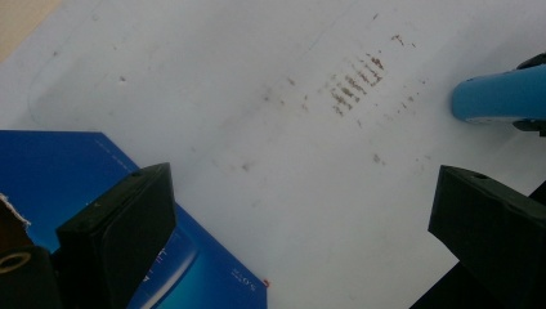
Input: i need the depth for the bottle at (497,98)
No need to be exact. Don't use digits.
Output: twenty-five centimetres
Input: How much distance separates the camera from the box at (57,169)? No need to be exact. Don't use digits.
Output: nineteen centimetres
Input: Estimate the camera's range to the surface at (263,19). No need to be exact. Don't use digits.
Output: twenty-nine centimetres
